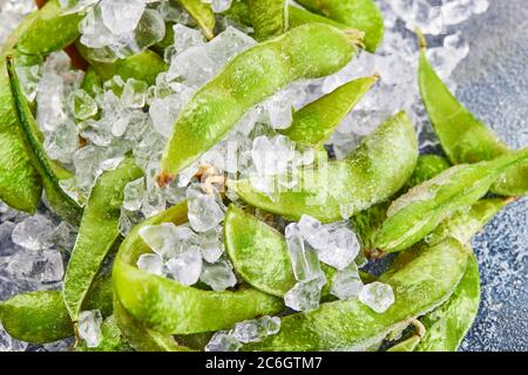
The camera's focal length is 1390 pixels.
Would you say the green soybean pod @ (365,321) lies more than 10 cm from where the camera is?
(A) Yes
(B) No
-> A
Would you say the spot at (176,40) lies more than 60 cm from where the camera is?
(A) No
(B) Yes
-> A
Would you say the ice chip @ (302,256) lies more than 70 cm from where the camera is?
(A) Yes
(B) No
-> B
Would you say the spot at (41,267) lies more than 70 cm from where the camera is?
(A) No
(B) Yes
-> A
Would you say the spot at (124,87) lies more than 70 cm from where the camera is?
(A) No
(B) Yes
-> A
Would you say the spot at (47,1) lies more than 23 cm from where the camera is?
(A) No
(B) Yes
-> B
